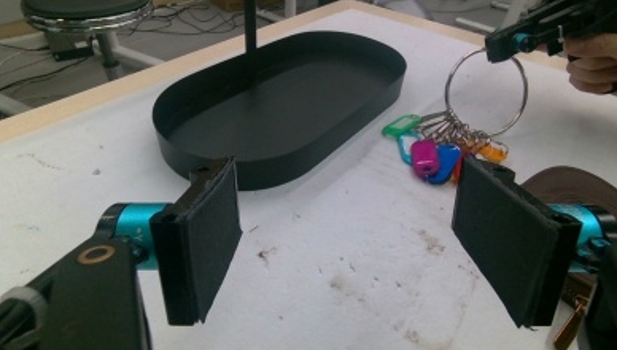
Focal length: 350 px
What's the z-distance of the surface at (484,131) from the camera in cm? Use a full sentence. In this image, the depth of the surface at (484,131) is roughly 34.6 cm.
What's the z-distance of the surface at (411,73) from the camera in cm? Use a full sentence. In this image, the depth of the surface at (411,73) is roughly 43.8 cm.
What's the z-distance of the surface at (182,166) from the camera in cm? Use a full sentence. In this image, the depth of the surface at (182,166) is roughly 26.6 cm.
What's the z-distance of the surface at (554,236) from the camera in cm? Use a full sentence. In this image, the depth of the surface at (554,236) is roughly 6.8 cm.
What's the z-distance of the surface at (574,264) from the camera in cm? Use a full sentence. In this image, the depth of the surface at (574,264) is roughly 7.5 cm.
What's the z-distance of the surface at (482,236) from the camera in cm? Use a full sentence. In this image, the depth of the surface at (482,236) is roughly 9.5 cm.
Can you tell how far the surface at (520,256) is from the camera in cm? Use a full sentence. By my estimate, the surface at (520,256) is 7.8 cm from the camera.
In the actual world, the surface at (411,73) is how far from the surface at (554,236) in cm? Use a full sentence. The segment joining the surface at (411,73) and the surface at (554,236) has a length of 40.4 cm.
